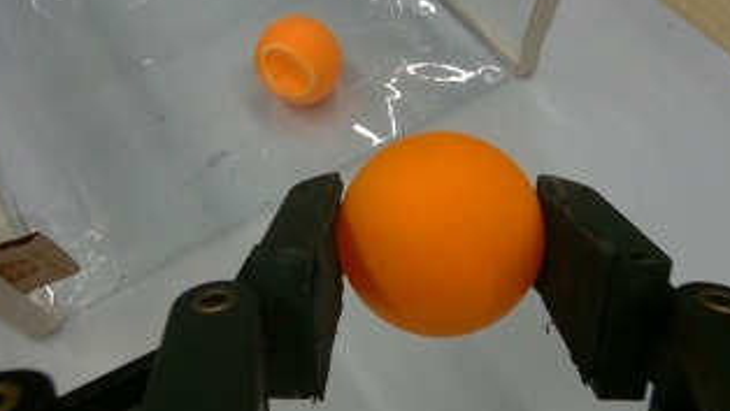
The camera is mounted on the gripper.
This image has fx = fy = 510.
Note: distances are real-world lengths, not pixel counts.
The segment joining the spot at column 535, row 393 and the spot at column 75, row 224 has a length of 19.8 cm.
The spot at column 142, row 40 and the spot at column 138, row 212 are 10.1 cm apart.
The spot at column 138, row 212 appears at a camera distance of 22.2 cm.
